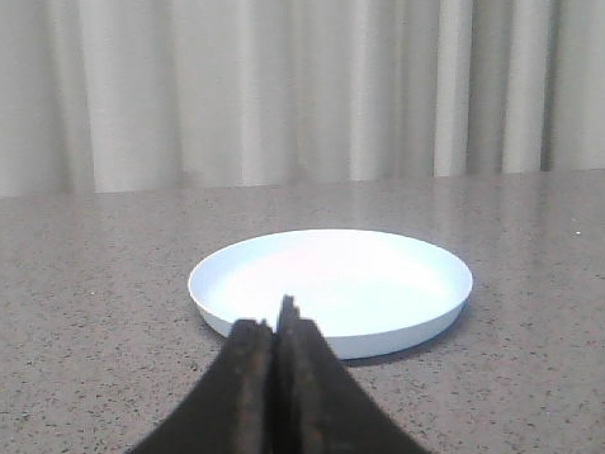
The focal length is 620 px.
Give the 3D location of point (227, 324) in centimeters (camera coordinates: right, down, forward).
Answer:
(-4.3, 5.5, 35.3)

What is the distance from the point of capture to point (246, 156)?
2.487ft

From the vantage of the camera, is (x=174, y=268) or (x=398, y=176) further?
(x=398, y=176)

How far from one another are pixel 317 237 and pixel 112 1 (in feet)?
1.284

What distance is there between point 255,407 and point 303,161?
27.93 inches

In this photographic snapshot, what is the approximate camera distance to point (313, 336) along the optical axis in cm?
11.3

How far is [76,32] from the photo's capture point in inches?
27.82

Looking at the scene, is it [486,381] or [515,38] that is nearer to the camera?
[486,381]

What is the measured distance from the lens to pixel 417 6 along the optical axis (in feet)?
2.393

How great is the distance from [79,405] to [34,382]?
0.131ft

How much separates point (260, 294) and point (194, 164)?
0.375 m

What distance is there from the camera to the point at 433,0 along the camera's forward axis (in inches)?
28.61

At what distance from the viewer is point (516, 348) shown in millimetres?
354

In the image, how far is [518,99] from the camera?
0.760 meters

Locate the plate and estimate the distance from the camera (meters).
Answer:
[330, 291], 0.437 meters

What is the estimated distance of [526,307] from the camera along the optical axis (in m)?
0.404

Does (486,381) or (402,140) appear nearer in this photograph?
(486,381)

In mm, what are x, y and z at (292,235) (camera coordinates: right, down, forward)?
(-8, 7, 499)
